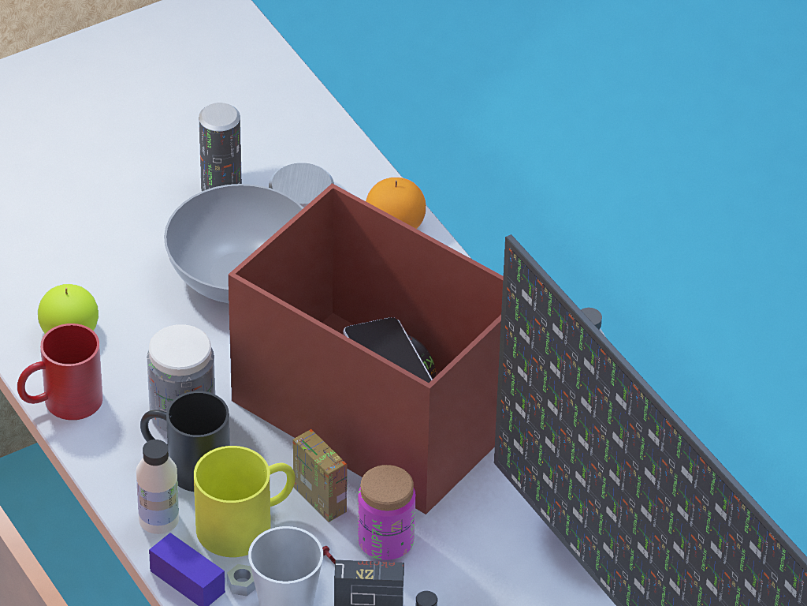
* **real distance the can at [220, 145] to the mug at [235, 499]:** 1.7 feet
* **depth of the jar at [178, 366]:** 14.0 feet
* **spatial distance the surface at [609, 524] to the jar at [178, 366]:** 2.1 feet
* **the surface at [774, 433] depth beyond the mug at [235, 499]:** 3.8 feet
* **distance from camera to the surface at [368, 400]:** 13.8 feet
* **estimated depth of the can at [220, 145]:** 15.0 feet
